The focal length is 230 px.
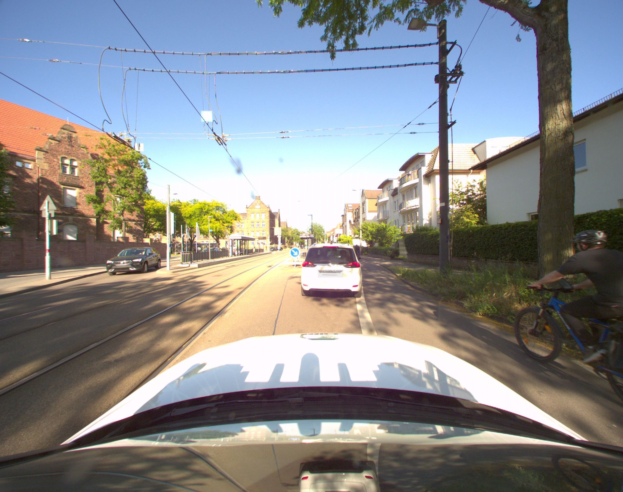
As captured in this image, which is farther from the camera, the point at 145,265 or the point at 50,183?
the point at 50,183

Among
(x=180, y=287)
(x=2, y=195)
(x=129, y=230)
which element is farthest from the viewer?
(x=129, y=230)

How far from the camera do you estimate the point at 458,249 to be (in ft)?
41.0

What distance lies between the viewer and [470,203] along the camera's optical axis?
1781 centimetres

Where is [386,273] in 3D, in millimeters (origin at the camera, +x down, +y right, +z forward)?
(1593, 3885, 12793)

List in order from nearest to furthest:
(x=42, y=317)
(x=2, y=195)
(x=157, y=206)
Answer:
(x=42, y=317) → (x=2, y=195) → (x=157, y=206)

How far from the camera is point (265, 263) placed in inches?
845

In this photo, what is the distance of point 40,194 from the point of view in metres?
28.5

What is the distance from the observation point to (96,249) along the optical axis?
69.8 feet

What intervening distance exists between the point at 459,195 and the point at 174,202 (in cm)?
6550

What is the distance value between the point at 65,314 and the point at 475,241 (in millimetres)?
14903

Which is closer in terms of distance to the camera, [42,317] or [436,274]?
[42,317]

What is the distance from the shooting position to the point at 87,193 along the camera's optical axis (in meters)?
32.1

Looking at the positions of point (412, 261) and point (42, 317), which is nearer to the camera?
point (42, 317)

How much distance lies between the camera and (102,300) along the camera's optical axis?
7.14 meters

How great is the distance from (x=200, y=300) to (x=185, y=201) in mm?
63253

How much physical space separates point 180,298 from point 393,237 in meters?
24.7

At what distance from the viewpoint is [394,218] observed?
3417cm

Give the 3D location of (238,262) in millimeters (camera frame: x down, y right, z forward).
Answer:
(1817, -7958, 23979)

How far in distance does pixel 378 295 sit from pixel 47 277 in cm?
1665

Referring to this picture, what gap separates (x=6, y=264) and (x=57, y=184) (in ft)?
74.2

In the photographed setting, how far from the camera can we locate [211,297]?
728 cm

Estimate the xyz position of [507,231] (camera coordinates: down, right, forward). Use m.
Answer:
(-0.53, 7.75, 9.41)
